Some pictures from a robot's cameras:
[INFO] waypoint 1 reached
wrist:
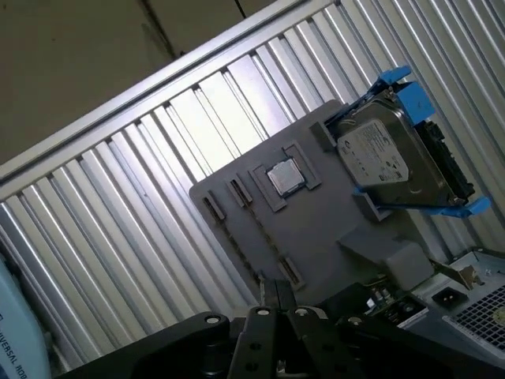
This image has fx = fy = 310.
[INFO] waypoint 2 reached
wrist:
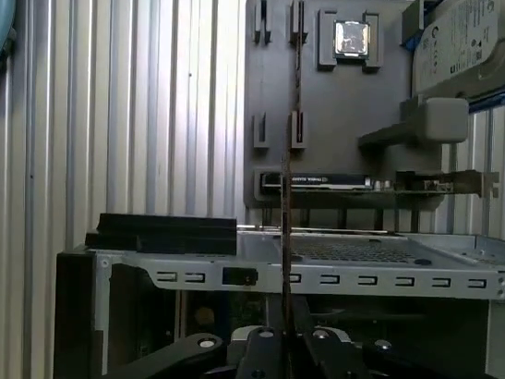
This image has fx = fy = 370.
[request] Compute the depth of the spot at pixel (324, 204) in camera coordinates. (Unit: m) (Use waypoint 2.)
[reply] 0.371
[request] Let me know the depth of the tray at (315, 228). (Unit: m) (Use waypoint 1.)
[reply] 0.363
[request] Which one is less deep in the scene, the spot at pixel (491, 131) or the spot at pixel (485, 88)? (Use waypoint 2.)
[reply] spot at pixel (485, 88)
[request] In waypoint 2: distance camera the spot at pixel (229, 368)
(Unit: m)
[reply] 0.107
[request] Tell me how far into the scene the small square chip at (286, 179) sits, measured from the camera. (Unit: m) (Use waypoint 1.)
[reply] 0.350
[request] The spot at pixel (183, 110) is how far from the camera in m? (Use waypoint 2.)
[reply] 0.367
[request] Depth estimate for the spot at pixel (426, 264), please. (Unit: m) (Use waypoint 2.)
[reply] 0.221
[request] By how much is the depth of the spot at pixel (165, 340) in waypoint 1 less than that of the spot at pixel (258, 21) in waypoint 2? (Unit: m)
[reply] 0.252
